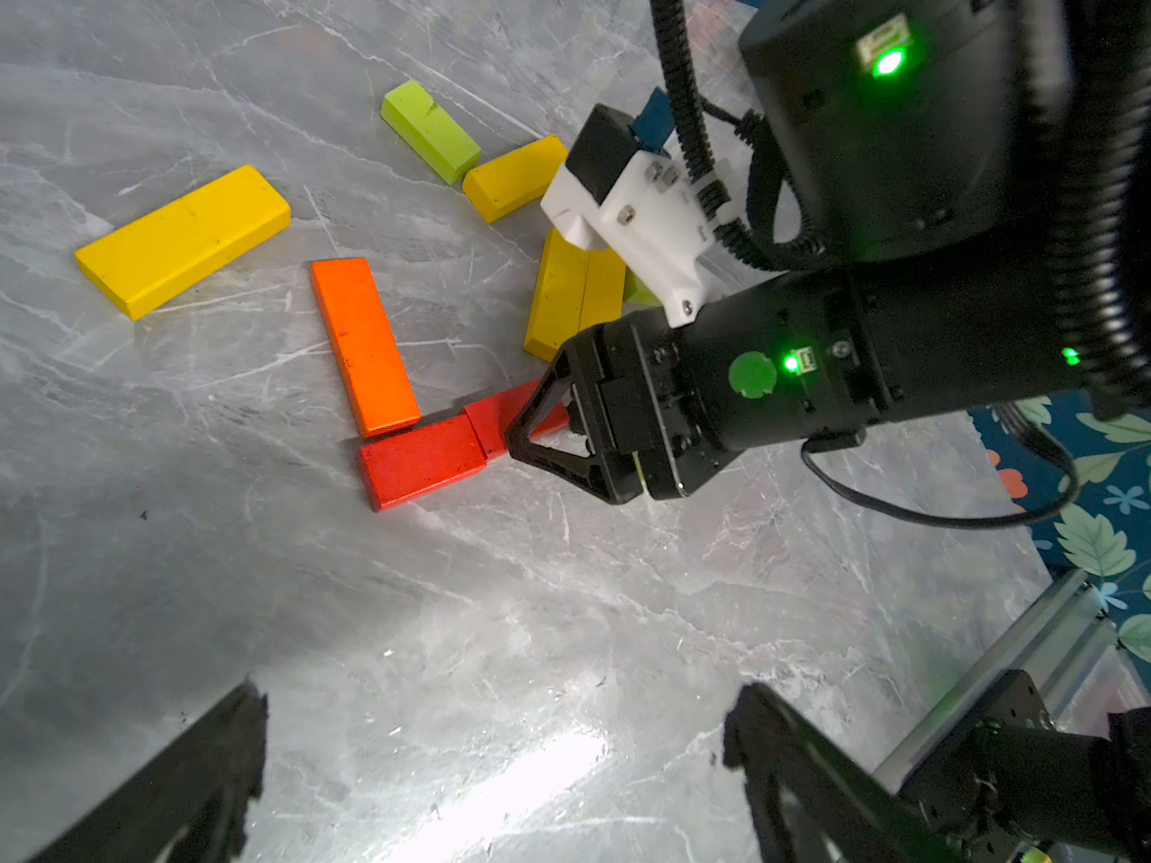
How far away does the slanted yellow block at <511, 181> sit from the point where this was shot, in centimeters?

Estimated at 32.7 cm.

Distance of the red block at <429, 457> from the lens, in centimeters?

Roughly 24.1 cm.

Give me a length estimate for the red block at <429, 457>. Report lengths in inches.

2.4 in end to end.

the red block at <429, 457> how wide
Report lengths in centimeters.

Maybe 3.0 cm.

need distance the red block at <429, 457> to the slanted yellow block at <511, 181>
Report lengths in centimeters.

Approximately 19.6 cm.

